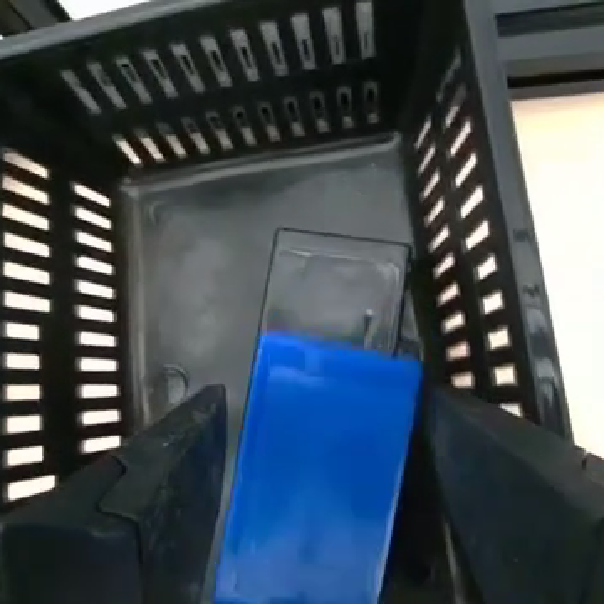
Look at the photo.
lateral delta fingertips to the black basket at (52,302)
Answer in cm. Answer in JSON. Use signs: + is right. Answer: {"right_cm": -6.5}
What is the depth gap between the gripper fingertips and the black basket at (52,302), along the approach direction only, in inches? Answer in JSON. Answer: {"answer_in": 1.2}
